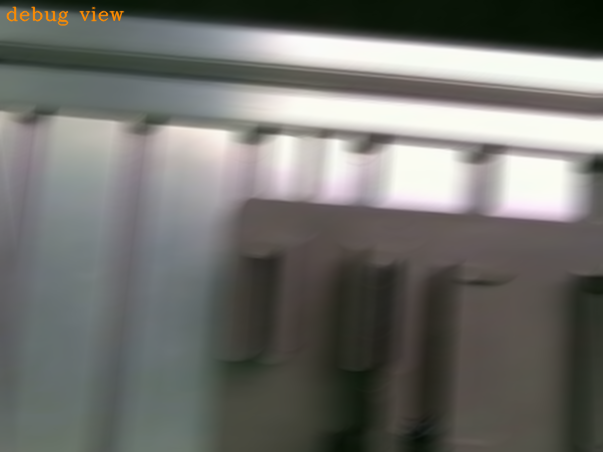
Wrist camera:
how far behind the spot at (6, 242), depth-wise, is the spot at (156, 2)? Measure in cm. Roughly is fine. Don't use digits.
Eighty-three centimetres
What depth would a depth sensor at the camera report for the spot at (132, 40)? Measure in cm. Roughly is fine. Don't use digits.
Twenty centimetres
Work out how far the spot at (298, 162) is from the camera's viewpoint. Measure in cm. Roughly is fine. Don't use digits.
Nineteen centimetres
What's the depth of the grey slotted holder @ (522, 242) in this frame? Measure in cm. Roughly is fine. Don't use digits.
Eighteen centimetres
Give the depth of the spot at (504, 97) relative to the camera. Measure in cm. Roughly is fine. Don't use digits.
Nineteen centimetres
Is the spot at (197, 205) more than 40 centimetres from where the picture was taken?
No
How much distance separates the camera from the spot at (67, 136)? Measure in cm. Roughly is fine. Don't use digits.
Twenty centimetres
